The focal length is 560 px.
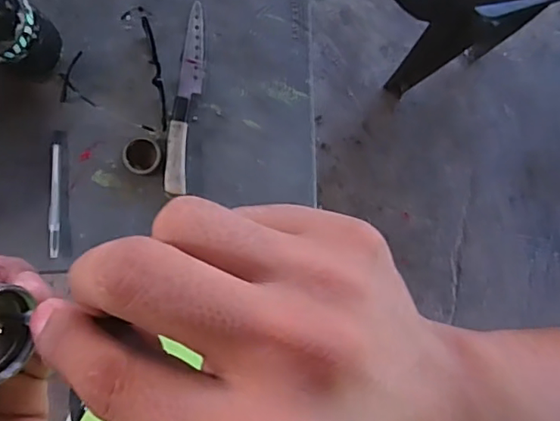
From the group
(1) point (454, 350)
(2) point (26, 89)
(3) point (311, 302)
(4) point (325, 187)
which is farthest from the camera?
(4) point (325, 187)

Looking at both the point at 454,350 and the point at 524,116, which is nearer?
the point at 454,350

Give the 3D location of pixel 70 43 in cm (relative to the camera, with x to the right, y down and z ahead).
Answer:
(-24.8, -19.7, 65.0)

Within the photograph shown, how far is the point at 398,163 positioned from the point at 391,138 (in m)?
0.068

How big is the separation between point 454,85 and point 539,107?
0.915ft

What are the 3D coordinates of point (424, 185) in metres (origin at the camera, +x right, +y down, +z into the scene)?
(0.382, -0.065, 1.482)

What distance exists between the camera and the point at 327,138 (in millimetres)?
1428

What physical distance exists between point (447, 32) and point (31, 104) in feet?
2.639

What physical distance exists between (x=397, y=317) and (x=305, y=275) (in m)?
0.036

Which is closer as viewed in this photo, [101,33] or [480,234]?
[101,33]

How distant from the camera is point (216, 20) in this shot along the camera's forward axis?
66.3 cm

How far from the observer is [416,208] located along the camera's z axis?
1.484m

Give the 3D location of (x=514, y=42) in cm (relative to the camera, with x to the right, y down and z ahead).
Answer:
(63.9, -45.8, 151.9)

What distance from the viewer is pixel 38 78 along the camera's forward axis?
0.640 meters

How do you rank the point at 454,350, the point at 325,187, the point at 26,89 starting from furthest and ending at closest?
the point at 325,187, the point at 26,89, the point at 454,350

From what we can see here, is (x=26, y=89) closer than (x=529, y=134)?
Yes

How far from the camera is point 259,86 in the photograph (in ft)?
2.205

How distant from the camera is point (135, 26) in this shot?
25.62 inches

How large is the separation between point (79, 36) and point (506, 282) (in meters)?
1.267

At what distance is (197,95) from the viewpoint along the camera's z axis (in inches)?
26.06

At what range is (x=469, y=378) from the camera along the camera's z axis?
0.188 metres

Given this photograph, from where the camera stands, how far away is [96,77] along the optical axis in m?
0.647

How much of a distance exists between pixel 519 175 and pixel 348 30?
0.608 metres
